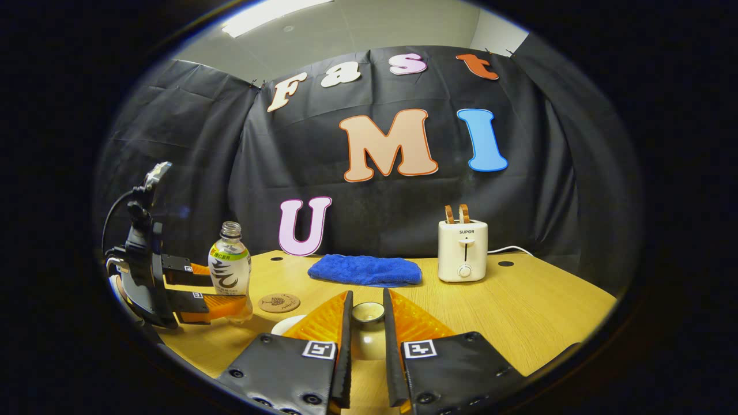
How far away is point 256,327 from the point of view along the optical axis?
0.215 metres

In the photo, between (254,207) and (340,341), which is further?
(254,207)

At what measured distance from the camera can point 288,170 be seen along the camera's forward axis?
34.73 inches

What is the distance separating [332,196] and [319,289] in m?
0.481

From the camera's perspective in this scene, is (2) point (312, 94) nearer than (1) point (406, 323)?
No

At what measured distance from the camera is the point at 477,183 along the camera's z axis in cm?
59.5

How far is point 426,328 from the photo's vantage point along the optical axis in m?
0.078

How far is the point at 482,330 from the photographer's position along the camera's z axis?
0.190 m

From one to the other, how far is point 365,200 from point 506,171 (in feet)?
1.918

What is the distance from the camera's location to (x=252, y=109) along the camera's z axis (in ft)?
3.373

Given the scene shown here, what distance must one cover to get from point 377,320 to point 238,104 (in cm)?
171.0

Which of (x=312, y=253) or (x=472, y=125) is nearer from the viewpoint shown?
(x=472, y=125)

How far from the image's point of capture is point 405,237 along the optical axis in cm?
72.1

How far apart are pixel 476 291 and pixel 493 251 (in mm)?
352

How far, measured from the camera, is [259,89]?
3.503 ft

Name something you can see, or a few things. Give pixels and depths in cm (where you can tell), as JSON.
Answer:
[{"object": "bottle", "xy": [229, 270]}, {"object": "teacup lid", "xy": [368, 323], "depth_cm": 10.2}]

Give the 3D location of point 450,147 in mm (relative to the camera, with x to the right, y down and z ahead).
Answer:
(308, -284, 625)

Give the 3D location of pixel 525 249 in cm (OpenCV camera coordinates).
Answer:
(62.8, 16.9, 53.5)
